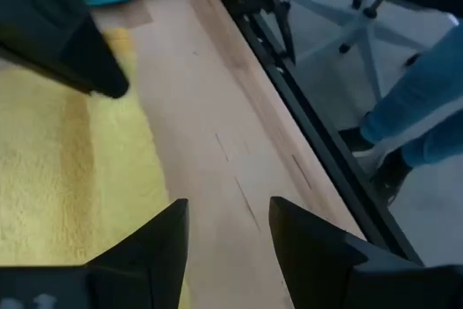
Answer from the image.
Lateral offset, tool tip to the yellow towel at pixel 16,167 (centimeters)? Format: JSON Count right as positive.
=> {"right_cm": -11.6}
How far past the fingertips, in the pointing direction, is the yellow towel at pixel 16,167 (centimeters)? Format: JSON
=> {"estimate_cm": 5.3}
